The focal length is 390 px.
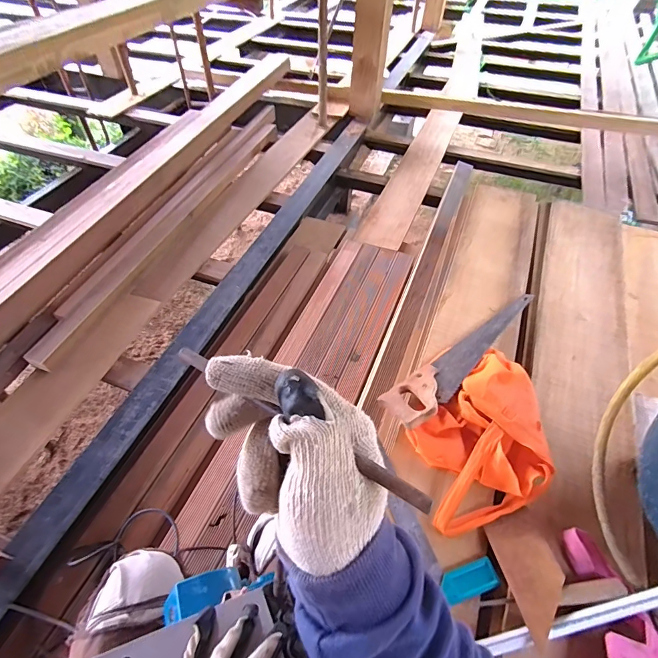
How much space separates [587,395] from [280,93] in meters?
2.225

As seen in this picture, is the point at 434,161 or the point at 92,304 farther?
the point at 434,161

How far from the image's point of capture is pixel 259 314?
1.308 m

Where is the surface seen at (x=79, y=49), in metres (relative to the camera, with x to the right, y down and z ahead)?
(-0.727, -0.808, 1.127)

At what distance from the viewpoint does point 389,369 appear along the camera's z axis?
3.333 ft

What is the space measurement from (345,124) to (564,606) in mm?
2251

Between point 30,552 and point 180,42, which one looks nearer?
point 30,552

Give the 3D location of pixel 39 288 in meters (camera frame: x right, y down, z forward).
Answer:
(-0.900, -0.122, 1.155)

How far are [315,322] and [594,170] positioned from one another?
192.0 centimetres

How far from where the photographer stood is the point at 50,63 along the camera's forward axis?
1050mm

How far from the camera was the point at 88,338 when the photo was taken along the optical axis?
1102mm

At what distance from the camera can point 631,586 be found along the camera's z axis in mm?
568

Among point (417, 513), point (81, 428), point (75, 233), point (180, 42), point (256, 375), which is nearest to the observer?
point (256, 375)

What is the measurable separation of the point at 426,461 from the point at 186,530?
590mm

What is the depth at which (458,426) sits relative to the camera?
2.316 ft

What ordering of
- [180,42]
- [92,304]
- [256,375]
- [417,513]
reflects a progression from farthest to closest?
[180,42] → [92,304] → [417,513] → [256,375]

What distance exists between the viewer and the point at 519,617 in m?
0.555

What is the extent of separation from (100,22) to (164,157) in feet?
1.636

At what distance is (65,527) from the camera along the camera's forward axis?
2.687 feet

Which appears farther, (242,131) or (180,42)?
(180,42)

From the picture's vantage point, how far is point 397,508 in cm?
64.1

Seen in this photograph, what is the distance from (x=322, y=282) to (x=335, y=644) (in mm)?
1271

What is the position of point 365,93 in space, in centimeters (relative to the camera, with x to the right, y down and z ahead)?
(19.2, -127.9, 220.8)
